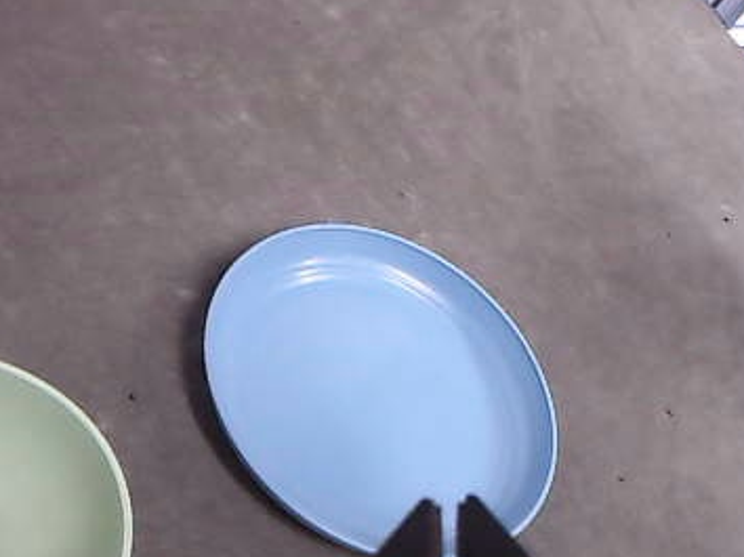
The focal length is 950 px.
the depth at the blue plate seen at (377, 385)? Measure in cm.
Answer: Looks like 50.5 cm.
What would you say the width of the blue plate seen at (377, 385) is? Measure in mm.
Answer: Something like 197 mm.
